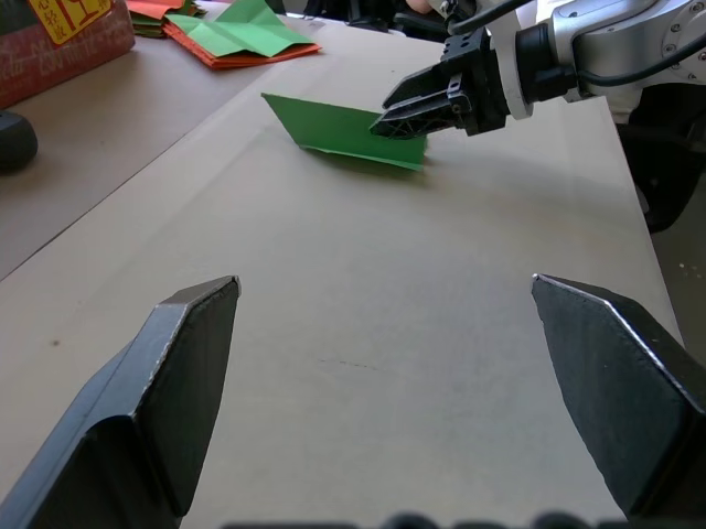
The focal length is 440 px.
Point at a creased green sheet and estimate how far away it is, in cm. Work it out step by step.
Pixel: (324, 127)
Edges: (279, 118), (425, 147)
Apparent span = √((425 − 279)² + (147 − 118)²) = 149 px
Real span ≈ 12.1 cm
Distance from the camera = focal length × real span / apparent span = 440 × 12.1 / 149 = 35.7 cm
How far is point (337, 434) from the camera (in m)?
0.191
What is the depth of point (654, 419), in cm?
6.3
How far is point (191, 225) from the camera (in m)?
0.286
